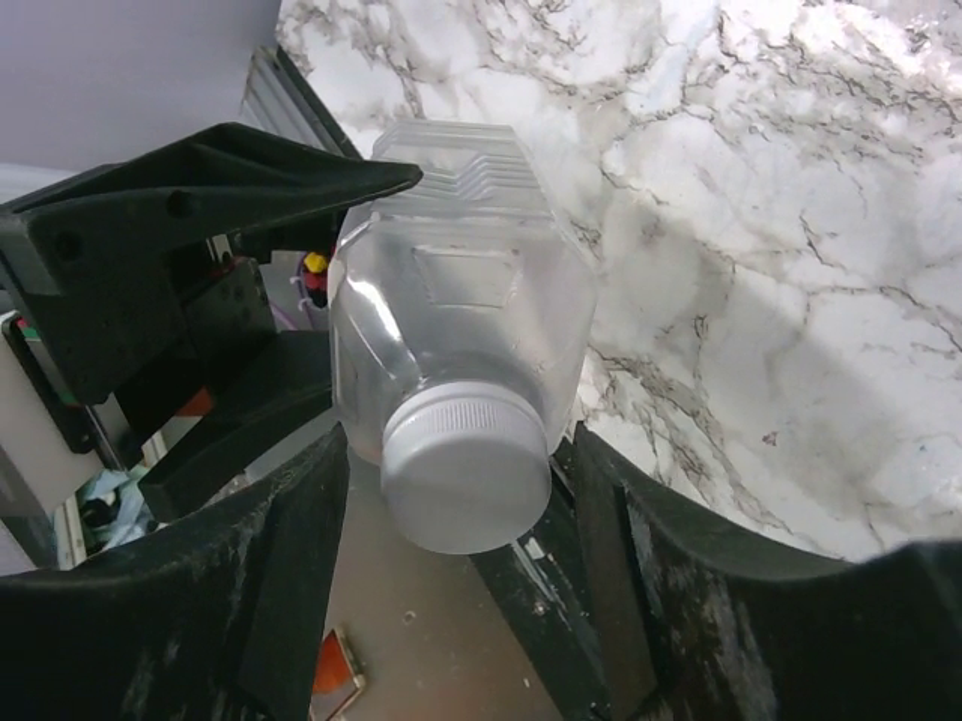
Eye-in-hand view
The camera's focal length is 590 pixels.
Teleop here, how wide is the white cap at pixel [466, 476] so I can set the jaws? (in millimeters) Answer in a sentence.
Measured across, the white cap at pixel [466, 476] comes to 37 millimeters.
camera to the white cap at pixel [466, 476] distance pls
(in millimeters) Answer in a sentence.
By my estimate, the white cap at pixel [466, 476] is 128 millimeters from the camera.
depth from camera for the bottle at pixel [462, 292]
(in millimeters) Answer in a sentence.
Relative to the camera, the bottle at pixel [462, 292] sits at a depth of 156 millimeters.
